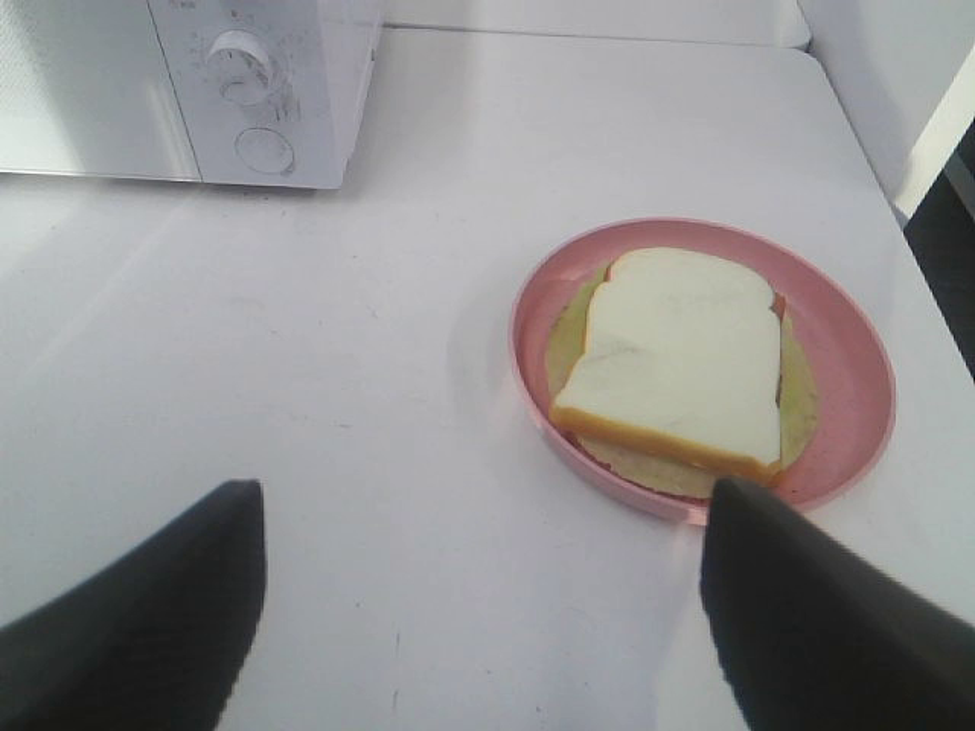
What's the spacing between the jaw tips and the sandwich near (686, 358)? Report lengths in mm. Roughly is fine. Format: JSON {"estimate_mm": 292}
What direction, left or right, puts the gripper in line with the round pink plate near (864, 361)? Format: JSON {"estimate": "right"}
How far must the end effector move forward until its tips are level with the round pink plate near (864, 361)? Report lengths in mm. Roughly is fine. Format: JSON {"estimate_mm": 290}
